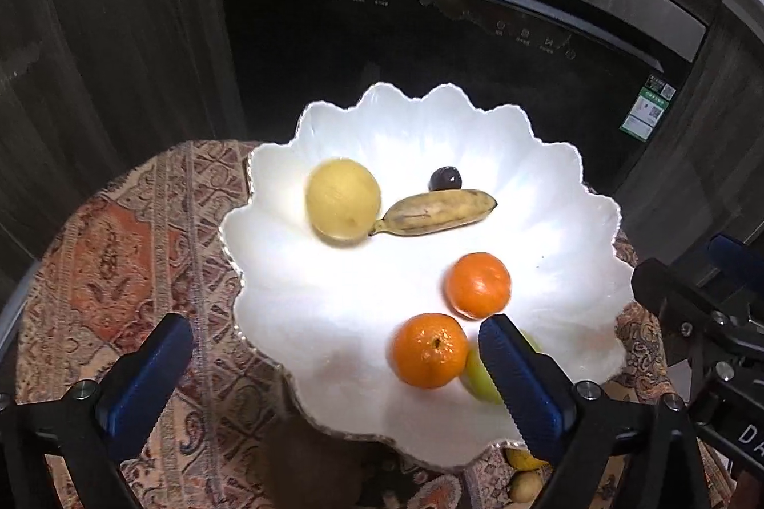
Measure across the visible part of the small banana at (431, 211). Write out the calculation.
Actual span: about 3.0 cm
Endpoints: (427, 192), (435, 231)
Span in pixels = sqrt((435 - 427)^2 + (231 - 192)^2) = 40 px
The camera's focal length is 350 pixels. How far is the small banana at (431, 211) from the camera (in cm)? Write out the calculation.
Distance from the camera = focal length * actual span / span in pixels = 350 * 3.0 / 40 = 26.2 cm
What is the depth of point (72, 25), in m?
0.26
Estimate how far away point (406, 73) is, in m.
0.40
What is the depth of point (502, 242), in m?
0.27
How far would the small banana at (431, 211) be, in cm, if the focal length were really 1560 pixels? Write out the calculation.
Distance from the camera = focal length * actual span / span in pixels = 1560 * 3.0 / 40 = 117.0 cm
